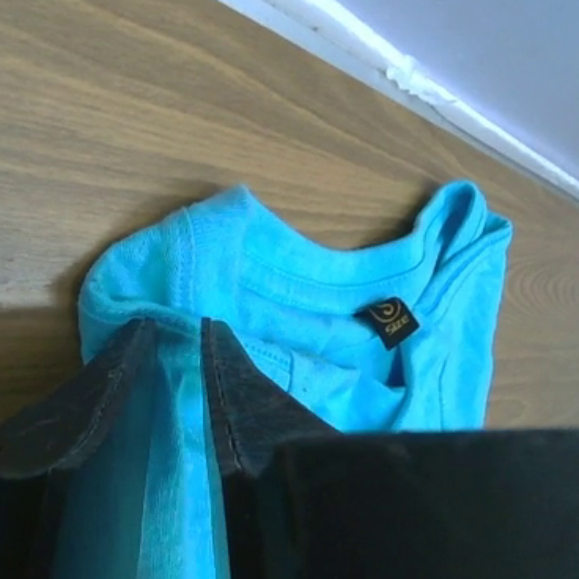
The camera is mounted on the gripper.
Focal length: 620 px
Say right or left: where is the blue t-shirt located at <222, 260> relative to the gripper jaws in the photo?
right
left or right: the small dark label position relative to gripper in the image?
right
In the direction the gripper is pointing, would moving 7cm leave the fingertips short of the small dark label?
no
